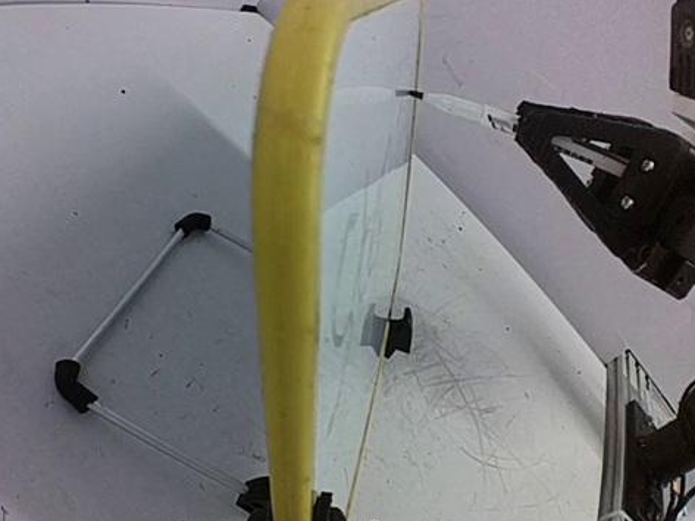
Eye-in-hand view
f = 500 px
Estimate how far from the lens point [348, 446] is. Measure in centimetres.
26.7 cm.
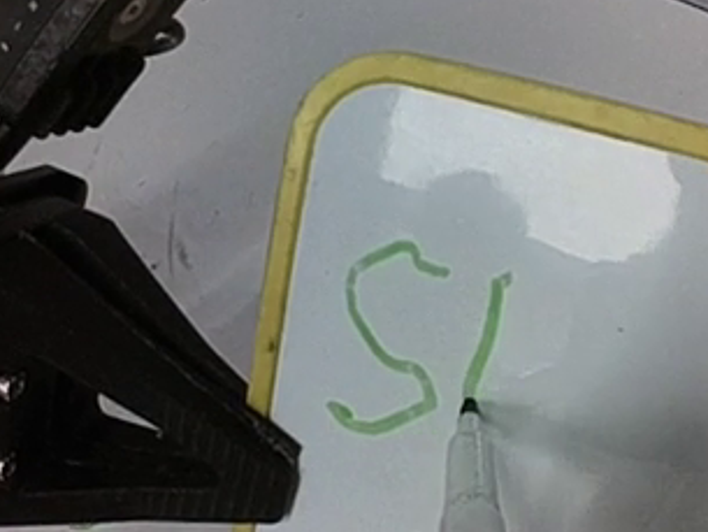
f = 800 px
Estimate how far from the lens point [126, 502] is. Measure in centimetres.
16.9 cm.
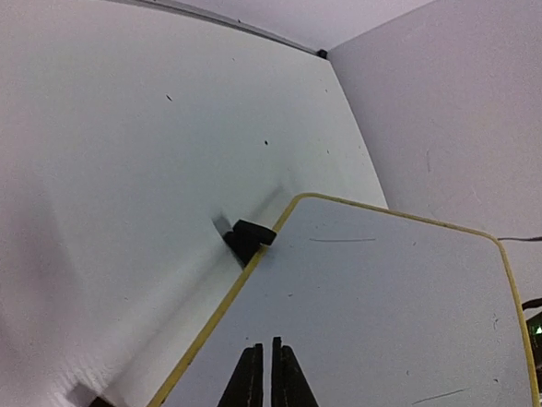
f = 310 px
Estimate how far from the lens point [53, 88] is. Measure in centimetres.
15.5 cm.
